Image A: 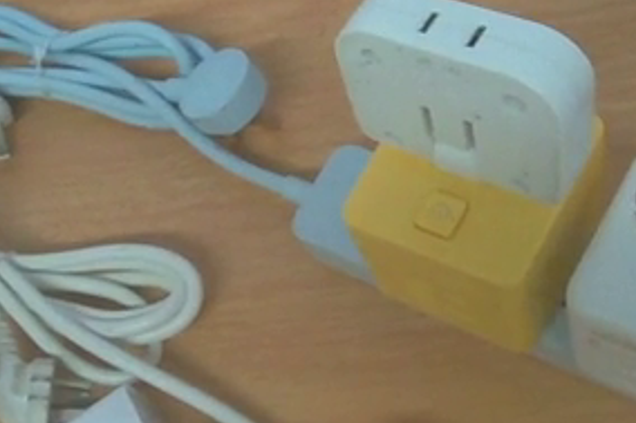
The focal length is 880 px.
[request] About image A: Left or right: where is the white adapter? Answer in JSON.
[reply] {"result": "right"}
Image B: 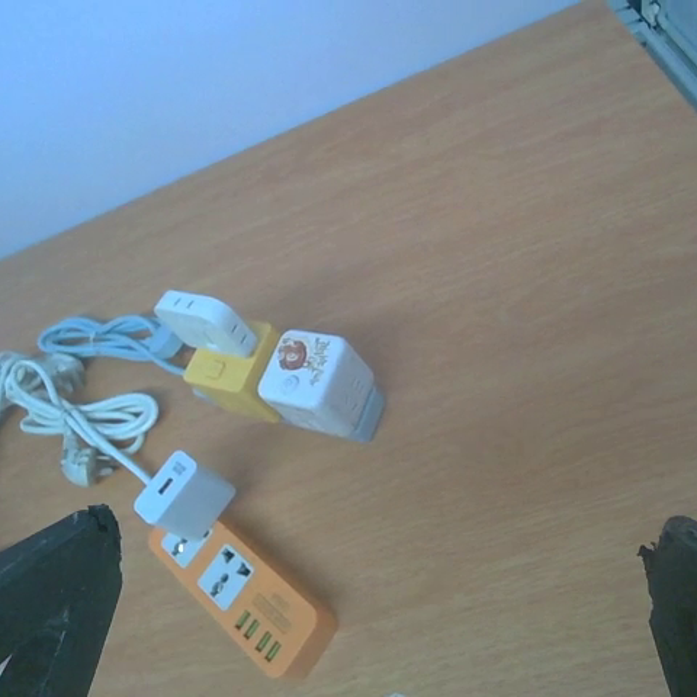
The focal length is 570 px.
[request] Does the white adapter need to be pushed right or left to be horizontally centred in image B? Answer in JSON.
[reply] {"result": "right"}
